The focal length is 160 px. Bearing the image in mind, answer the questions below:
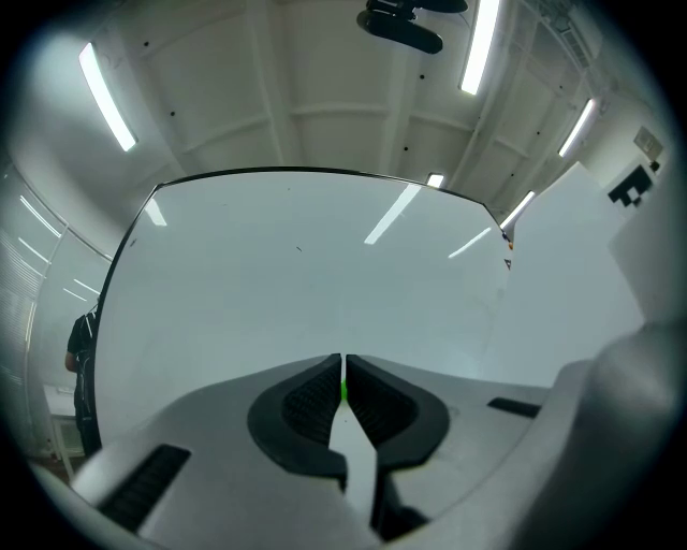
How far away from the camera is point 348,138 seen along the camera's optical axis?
202.8 cm

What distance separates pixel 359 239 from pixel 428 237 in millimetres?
178

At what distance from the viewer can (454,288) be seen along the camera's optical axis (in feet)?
0.961

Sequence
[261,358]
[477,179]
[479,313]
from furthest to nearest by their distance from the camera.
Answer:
[477,179] → [479,313] → [261,358]

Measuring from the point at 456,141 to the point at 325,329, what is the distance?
3607 millimetres

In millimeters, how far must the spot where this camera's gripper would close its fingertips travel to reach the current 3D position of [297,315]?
121

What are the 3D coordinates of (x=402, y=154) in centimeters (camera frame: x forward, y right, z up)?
(228.0, 97.5, 203.8)

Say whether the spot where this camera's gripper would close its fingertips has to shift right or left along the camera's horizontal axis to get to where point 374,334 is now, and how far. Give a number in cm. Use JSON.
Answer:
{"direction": "right", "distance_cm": 3.4}

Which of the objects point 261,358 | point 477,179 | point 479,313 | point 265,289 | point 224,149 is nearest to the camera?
point 261,358

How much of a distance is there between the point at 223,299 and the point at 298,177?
0.331 meters

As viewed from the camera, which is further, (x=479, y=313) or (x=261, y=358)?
(x=479, y=313)

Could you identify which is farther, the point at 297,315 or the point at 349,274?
the point at 349,274

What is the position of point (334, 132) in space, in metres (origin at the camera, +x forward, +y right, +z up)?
(1.928, -0.144, 2.090)

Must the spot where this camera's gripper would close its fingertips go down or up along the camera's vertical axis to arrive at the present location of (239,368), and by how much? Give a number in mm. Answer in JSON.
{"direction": "down", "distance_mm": 60}

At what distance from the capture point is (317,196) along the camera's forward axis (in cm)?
34.2

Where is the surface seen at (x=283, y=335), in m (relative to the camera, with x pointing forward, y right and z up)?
(0.192, -0.077, -0.078)

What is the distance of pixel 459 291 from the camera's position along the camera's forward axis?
29.2 cm

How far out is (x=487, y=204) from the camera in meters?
3.173

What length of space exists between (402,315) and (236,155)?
2971mm

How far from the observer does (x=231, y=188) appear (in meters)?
0.309

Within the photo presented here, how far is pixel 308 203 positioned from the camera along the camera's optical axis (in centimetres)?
32.4

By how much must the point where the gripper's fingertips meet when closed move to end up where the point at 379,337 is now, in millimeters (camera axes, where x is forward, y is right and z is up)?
(107, 42, -36)

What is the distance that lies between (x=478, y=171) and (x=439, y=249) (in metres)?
3.696

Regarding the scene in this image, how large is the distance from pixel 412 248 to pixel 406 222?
0.078 metres

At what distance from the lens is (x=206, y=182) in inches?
12.11

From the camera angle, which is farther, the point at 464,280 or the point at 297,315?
the point at 464,280

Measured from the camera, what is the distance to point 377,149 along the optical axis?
223.4 centimetres
